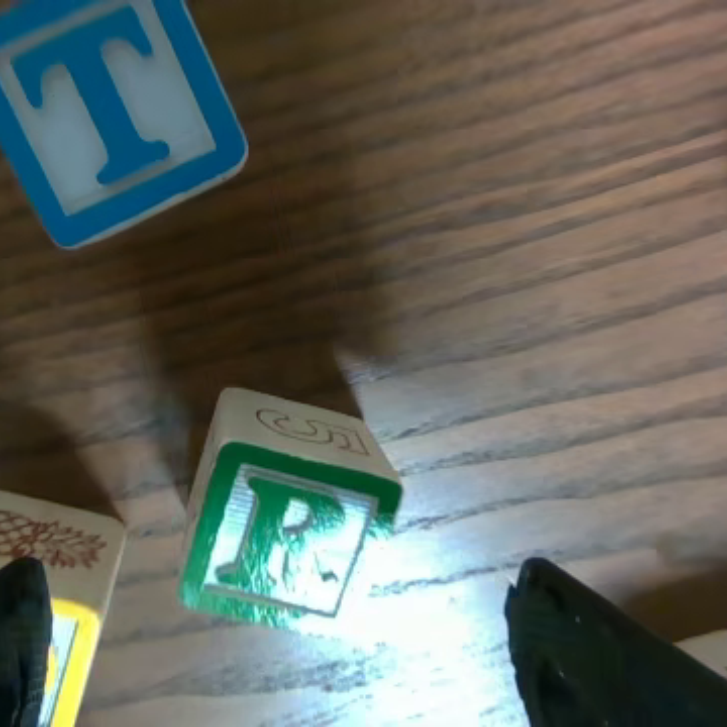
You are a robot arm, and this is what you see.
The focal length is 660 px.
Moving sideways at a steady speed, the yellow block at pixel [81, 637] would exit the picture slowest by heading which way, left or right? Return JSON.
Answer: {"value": "right"}
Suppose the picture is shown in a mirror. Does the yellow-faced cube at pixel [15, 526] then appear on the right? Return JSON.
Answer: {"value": "yes"}
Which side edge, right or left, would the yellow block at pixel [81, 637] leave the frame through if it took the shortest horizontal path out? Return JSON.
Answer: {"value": "left"}
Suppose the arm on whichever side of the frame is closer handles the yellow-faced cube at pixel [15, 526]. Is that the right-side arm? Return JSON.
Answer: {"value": "no"}
